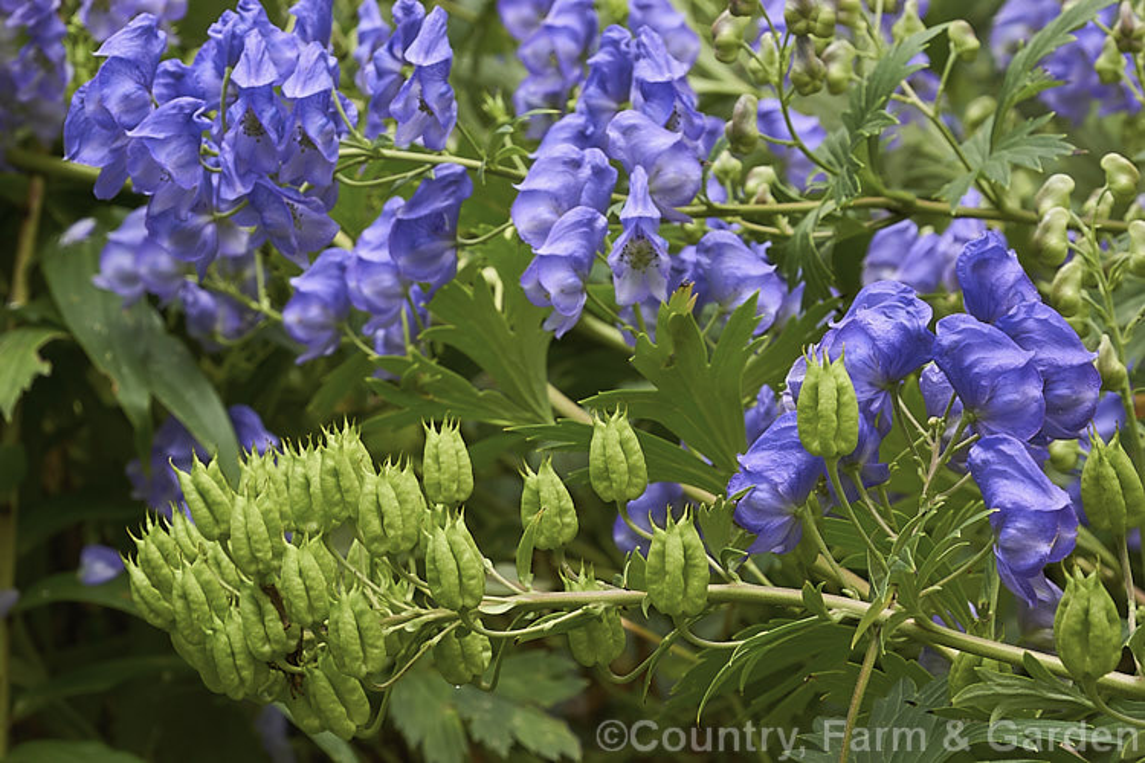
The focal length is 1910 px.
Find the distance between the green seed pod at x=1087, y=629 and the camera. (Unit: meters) Close to 0.316 meters.
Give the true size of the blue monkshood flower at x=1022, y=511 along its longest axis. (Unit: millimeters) Somewhere around 30 millimeters.
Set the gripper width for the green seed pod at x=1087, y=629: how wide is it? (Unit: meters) Around 0.011 meters across.
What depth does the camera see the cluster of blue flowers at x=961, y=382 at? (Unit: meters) 0.355 meters, roughly.
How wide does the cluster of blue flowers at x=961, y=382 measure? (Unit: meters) About 0.067 meters.
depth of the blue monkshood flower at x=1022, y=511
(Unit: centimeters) The depth is 34.2 centimeters.
